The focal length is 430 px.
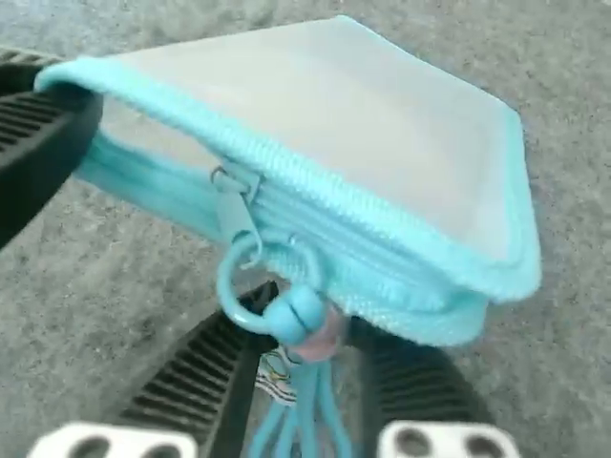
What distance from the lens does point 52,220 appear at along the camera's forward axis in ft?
0.72

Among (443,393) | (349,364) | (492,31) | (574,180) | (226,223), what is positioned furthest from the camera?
(492,31)

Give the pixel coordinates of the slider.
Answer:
(234,204)

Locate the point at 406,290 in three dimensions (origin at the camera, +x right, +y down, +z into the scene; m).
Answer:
(0.023, 0.015, 0.106)

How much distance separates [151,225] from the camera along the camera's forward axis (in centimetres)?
22.3

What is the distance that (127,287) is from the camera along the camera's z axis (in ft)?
0.68

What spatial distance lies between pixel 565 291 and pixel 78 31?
328 mm

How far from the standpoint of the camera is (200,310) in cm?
20.4

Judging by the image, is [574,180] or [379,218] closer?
[379,218]

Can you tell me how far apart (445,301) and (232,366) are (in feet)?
0.17

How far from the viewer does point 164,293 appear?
20.7 centimetres

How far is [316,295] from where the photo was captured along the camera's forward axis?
10.8 centimetres

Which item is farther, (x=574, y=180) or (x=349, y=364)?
(x=574, y=180)

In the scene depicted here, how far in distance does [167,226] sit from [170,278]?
29 millimetres

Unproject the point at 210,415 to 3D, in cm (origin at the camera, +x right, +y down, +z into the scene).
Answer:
(-2.0, 3.6, 8.5)

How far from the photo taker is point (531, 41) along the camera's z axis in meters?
0.30

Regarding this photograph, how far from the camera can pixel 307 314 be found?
107 millimetres

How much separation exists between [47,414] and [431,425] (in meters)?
0.18
